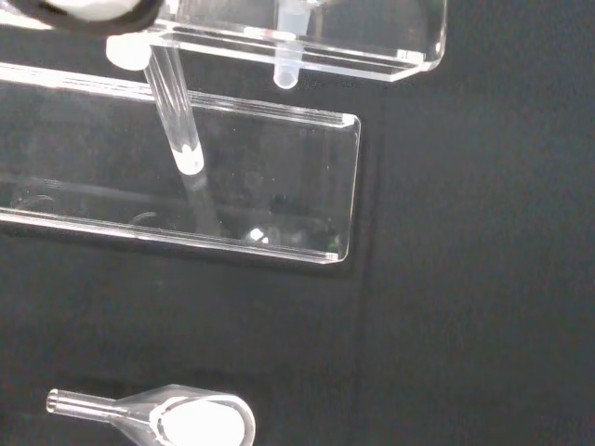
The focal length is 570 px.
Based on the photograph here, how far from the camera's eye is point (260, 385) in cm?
30.4

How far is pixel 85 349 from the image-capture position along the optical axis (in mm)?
303

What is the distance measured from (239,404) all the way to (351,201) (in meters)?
0.132

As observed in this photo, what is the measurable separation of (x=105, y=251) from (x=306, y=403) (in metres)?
0.139

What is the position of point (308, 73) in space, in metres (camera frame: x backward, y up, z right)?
(-0.366, 0.097, 0.005)

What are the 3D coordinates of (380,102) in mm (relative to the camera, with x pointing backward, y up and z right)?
(-363, 78, 51)

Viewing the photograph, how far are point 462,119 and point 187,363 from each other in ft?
0.735

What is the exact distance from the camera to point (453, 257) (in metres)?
0.334

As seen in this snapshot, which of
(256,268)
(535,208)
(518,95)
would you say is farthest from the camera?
(518,95)

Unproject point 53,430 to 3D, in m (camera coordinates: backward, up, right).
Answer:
(-0.290, -0.105, -0.125)

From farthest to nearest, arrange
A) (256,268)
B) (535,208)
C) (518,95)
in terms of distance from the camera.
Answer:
(518,95) > (535,208) > (256,268)

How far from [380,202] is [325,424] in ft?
0.428

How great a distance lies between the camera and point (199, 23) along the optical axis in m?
0.157

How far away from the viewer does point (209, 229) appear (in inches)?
12.87

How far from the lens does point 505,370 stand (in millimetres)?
316

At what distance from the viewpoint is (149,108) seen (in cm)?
34.8

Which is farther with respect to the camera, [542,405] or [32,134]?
[32,134]

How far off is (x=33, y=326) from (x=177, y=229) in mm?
90

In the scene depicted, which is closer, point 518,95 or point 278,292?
point 278,292

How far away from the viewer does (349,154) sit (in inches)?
13.70

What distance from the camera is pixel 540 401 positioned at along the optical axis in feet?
1.025

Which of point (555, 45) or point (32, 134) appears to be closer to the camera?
point (32, 134)

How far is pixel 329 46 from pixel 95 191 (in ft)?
0.706
